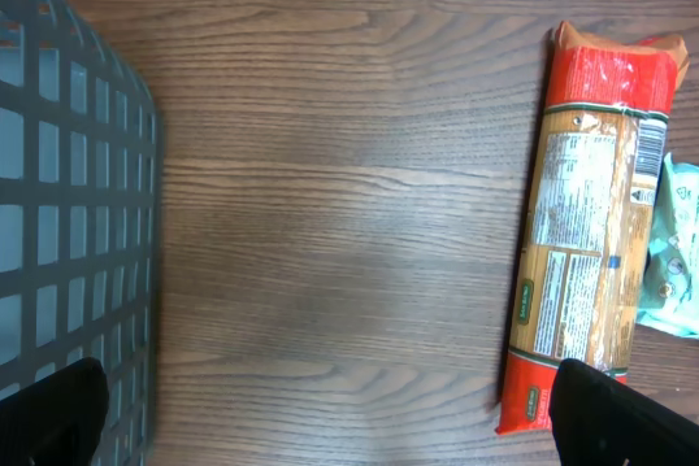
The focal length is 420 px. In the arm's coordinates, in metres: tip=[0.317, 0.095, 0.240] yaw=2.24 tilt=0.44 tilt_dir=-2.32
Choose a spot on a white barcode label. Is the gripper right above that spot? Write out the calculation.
White barcode label: pixel (652, 127)
Spot straight below the gripper: (342, 270)
Offset right in the image: about 0.214 m
Offset up in the image: about 0.104 m
Image right, in the arm's axes = (cos(yaw), sin(yaw)) = (cos(2.24), sin(2.24)) = (-0.620, 0.784)
Image up, in the arm's axes = (-sin(yaw), cos(yaw)) = (-0.784, -0.620)
Move = offset right * image right + offset up * image up = 0.214 * (-0.620, 0.784) + 0.104 * (-0.784, -0.620) = (-0.214, 0.103) m
New position = tip + move = (0.317, 0.095) + (-0.214, 0.103) = (0.103, 0.198) m
Length of the move = sqrt((-0.214)^2 + 0.103^2) = 0.237 m
Lined up (within 0.02 m)? 0.237 >= 0.02, so no
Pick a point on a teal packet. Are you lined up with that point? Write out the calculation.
Teal packet: pixel (687, 296)
Spot straight below the gripper: (342, 270)
Offset right in the image: about 0.241 m
Offset up in the image: about -0.012 m
Image right, in the arm's axes = (cos(yaw), sin(yaw)) = (cos(2.24), sin(2.24)) = (-0.620, 0.784)
Image up, in the arm's axes = (-sin(yaw), cos(yaw)) = (-0.784, -0.620)
Move = offset right * image right + offset up * image up = 0.241 * (-0.620, 0.784) + (-0.012) * (-0.784, -0.620) = (-0.140, 0.196) m
New position = tip + move = (0.317, 0.095) + (-0.140, 0.196) = (0.177, 0.291) m
Length of the move = sqrt((-0.140)^2 + 0.196^2) = 0.241 m
Lined up (within 0.02 m)? 0.241 >= 0.02, so no
